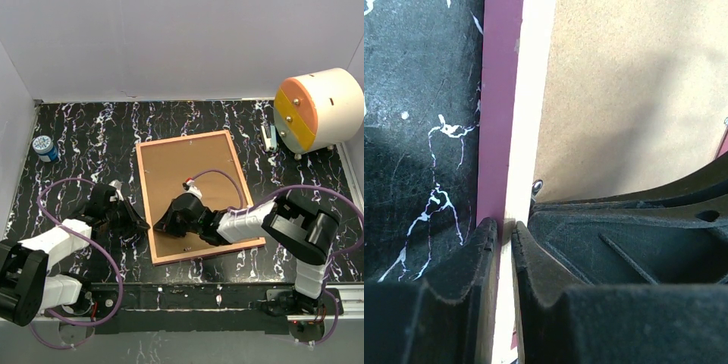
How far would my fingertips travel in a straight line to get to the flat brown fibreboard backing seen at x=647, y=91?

133 mm

